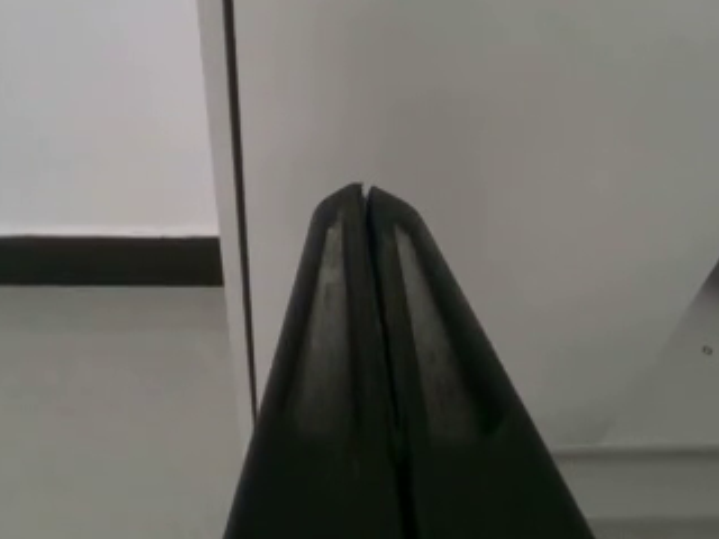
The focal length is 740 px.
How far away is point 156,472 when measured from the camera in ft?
2.209

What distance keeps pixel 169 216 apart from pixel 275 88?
46.9cm

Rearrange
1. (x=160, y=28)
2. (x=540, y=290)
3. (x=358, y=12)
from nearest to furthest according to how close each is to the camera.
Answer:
(x=358, y=12) → (x=540, y=290) → (x=160, y=28)

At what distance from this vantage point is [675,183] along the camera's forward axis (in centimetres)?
35.7

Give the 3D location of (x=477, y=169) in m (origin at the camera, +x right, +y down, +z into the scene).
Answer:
(0.052, -0.045, 0.337)

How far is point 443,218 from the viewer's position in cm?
35.8

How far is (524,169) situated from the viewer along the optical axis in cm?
34.0

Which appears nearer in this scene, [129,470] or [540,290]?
[540,290]

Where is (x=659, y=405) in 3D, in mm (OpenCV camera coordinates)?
(230, 104, 592)

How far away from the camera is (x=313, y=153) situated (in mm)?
319

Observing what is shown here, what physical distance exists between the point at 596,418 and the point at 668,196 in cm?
21.2

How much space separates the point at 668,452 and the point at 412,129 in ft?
1.273

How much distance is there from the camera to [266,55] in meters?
0.279

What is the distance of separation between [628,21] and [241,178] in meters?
0.169

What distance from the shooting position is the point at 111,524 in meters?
0.641

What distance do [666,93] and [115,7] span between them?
429 millimetres

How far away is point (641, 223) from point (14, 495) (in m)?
0.572

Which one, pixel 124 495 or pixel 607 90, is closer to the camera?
pixel 607 90

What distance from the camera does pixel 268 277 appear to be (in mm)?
376

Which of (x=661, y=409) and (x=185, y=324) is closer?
(x=661, y=409)

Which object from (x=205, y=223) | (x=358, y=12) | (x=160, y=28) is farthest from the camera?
(x=205, y=223)

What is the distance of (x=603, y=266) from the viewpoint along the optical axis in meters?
0.398

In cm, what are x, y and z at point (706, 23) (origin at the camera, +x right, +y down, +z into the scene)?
(13.4, -9.6, 29.2)
